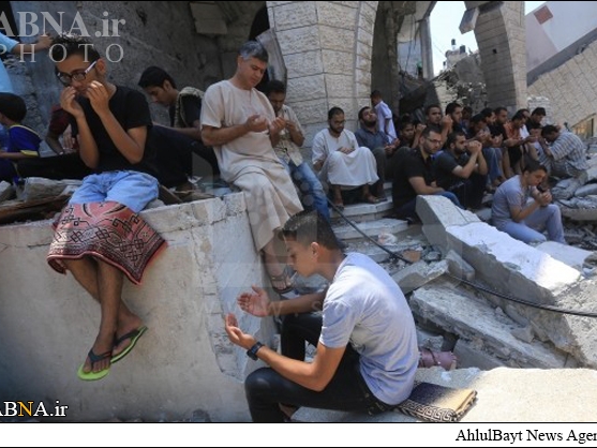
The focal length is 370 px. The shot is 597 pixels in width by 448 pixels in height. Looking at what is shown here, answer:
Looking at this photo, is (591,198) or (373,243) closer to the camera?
(373,243)

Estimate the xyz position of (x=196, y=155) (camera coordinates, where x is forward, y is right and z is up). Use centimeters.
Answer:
(290, -79, 53)

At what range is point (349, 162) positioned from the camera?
373 centimetres

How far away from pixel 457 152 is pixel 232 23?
5242 mm

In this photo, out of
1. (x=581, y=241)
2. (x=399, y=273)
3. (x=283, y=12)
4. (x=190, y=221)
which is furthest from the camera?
(x=581, y=241)

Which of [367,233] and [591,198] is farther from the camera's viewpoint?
[591,198]

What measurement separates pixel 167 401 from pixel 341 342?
1.17 metres

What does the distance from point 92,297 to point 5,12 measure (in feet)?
14.1

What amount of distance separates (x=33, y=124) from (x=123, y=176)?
2.11 meters

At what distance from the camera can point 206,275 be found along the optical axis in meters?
1.84

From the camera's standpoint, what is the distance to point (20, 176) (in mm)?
2301

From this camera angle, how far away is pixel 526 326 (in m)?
2.62

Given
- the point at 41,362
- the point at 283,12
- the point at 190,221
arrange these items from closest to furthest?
the point at 190,221 → the point at 41,362 → the point at 283,12

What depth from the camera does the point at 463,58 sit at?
7605 millimetres

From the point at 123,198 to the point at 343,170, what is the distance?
2.30 m

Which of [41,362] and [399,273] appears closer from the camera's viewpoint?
[41,362]

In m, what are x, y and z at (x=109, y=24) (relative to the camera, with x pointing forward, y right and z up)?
(4.59, -2.31, 2.45)

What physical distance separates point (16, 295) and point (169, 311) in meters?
0.95

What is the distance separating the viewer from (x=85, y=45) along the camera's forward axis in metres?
1.76

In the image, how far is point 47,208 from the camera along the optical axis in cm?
210

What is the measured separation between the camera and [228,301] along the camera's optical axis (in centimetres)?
193

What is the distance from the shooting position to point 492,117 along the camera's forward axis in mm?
5192

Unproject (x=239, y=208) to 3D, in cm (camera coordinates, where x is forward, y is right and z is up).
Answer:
(226, -36, 9)
